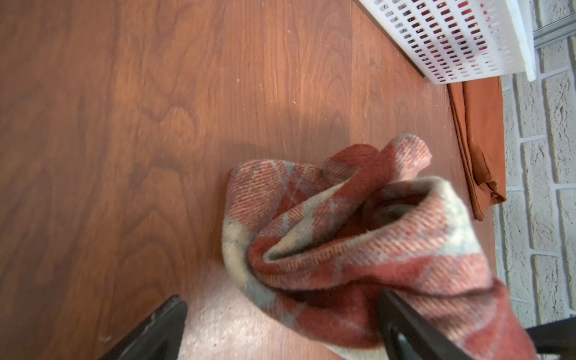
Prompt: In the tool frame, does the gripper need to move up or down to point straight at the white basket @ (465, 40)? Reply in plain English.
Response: In the tool frame, the vertical direction toward the white basket @ (465, 40) is up.

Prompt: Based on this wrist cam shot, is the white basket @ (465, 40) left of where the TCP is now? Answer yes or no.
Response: no

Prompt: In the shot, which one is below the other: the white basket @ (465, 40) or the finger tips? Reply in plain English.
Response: In the shot, the finger tips are below the white basket @ (465, 40).

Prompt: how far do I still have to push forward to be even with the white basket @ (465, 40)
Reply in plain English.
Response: The gripper's remaining advance to be level with the white basket @ (465, 40) is 0.207 m.

